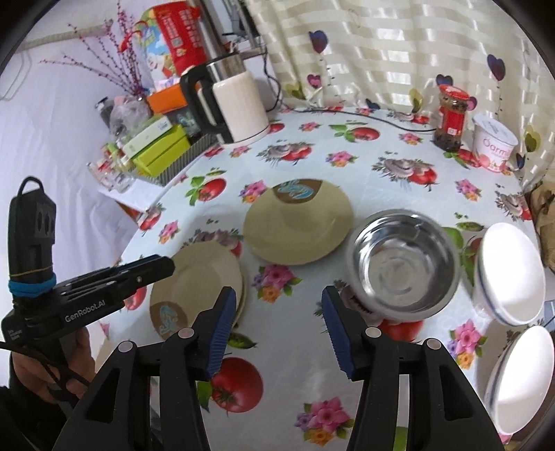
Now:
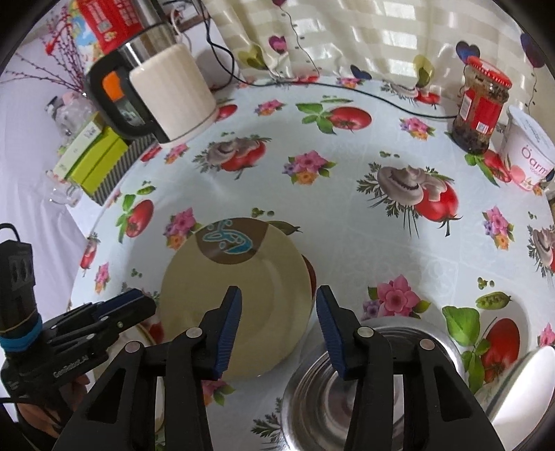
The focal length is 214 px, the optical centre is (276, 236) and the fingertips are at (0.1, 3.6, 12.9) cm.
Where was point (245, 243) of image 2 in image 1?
[307, 191]
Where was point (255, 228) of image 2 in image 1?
[314, 183]
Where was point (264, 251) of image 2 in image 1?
[320, 194]
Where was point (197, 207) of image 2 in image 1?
[266, 180]
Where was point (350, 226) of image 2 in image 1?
[369, 185]
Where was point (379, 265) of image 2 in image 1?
[388, 203]
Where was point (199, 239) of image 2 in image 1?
[275, 191]
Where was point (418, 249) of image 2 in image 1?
[411, 197]
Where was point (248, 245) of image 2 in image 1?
[310, 192]
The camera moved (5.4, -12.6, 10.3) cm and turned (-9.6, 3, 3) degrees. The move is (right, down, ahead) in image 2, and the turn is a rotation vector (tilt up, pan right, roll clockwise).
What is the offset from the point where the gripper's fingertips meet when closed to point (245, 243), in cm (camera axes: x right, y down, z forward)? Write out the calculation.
Match in image 1: (307, 191)
Lens distortion: small
Corrected for the turn = (307, 191) rotated by (9.6, -3, -3) degrees = (293, 151)
Shift in y = 151 - 243 = -92 px
Pixels from centre = 151 - 236 = -85 px
Depth = (focal length * move down - pixels from centre * move ahead) / shift = (214 * (-12.6) - (-85) * 10.3) / (-92) = (-2696.4 - (-875.5)) / (-92) = -1820.9 / (-92) = 19.8 cm
Right of the camera = (x - centre x) * depth / focal length = (245 - 276) * 19.8 / 214 = -2.9 cm
Down from the camera = (y - centre y) * depth / focal length = (243 - 236) * 19.8 / 214 = 0.6 cm
Offset = (right, down, depth) - fingertips = (-2.9, 0.6, 19.8) - (0.1, 3.6, 12.9) = (-3.0, -3.0, 6.9) cm
Between the fingers? no
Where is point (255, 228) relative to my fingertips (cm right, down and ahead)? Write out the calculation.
Match in image 1: (314, 183)
Lens distortion: small
Corrected for the turn = (314, 183) rotated by (9.6, -3, -3) degrees = (300, 142)
Shift in y = 142 - 228 = -86 px
Pixels from centre = 142 - 236 = -94 px
Depth = (focal length * move down - pixels from centre * move ahead) / shift = (214 * (-12.6) - (-94) * 10.3) / (-86) = (-2696.4 - (-968.2)) / (-86) = -1728.2 / (-86) = 20.1 cm
Right of the camera = (x - centre x) * depth / focal length = (255 - 276) * 20.1 / 214 = -2.0 cm
Down from the camera = (y - centre y) * depth / focal length = (228 - 236) * 20.1 / 214 = -0.8 cm
Offset = (right, down, depth) - fingertips = (-2.0, -0.8, 20.1) - (0.1, 3.6, 12.9) = (-2.1, -4.4, 7.2) cm
Between the fingers? no
